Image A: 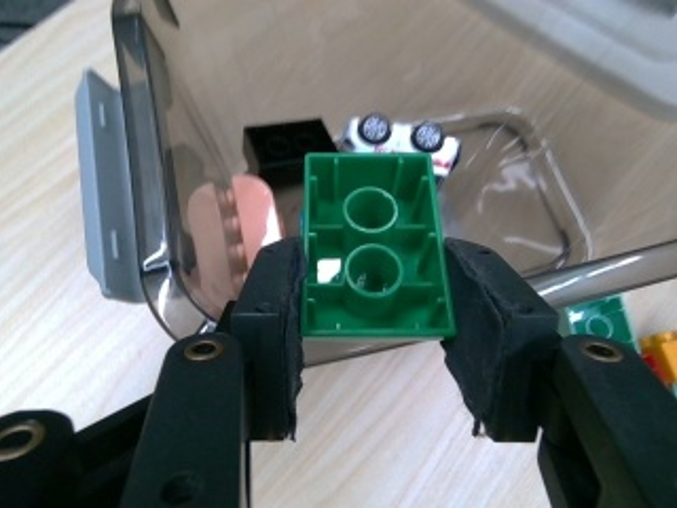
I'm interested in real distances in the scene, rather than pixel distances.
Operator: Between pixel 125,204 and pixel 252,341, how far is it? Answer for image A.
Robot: 11.0 centimeters
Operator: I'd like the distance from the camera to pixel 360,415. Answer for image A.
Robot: 23.8 centimeters
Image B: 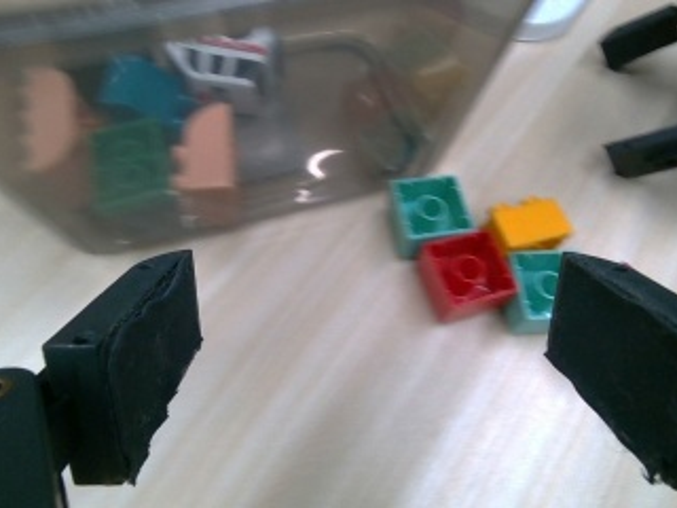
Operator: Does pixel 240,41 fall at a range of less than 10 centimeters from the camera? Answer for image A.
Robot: No
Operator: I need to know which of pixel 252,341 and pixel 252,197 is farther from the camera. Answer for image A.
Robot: Pixel 252,197
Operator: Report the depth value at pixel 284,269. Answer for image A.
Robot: 8.9 centimeters
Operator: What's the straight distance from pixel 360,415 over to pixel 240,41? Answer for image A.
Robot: 25.8 centimeters
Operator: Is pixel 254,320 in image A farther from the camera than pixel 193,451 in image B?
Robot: No
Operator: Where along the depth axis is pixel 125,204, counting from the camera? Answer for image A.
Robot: 16.0 centimeters
